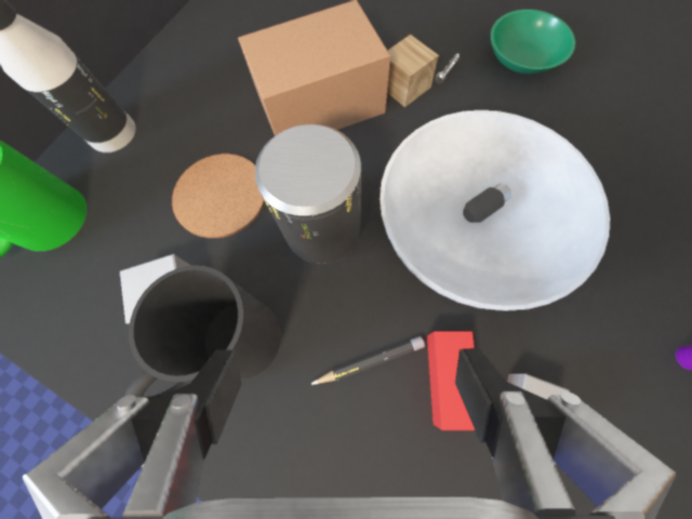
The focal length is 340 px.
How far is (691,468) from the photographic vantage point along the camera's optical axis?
25.7 cm

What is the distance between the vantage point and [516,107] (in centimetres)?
37.4

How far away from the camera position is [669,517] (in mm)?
248

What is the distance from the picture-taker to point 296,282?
31.8 cm

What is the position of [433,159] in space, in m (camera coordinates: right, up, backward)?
(0.085, 0.098, -0.330)

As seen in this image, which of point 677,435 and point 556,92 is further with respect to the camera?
point 556,92

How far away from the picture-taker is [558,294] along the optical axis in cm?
24.9

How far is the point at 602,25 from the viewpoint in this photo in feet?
1.341

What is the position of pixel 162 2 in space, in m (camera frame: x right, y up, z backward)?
(-0.328, 0.460, -0.603)

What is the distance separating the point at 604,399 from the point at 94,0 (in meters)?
0.816

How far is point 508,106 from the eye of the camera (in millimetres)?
375

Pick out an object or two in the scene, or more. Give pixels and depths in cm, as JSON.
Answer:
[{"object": "coaster", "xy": [217, 196], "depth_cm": 34.7}, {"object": "pencil", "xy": [372, 360], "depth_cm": 28.3}, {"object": "plug", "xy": [487, 203], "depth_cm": 30.6}, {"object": "block", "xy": [443, 380], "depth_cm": 25.8}, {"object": "bowl", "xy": [514, 239], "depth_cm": 31.8}, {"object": "mug", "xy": [198, 328], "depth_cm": 28.6}]

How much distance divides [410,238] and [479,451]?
7.21 inches

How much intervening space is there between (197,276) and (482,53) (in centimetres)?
40.7

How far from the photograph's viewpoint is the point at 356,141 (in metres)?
0.368

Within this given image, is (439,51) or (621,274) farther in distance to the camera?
(439,51)

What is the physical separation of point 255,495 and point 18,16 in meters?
0.422

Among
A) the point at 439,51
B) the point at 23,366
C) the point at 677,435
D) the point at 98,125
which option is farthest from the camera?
the point at 439,51
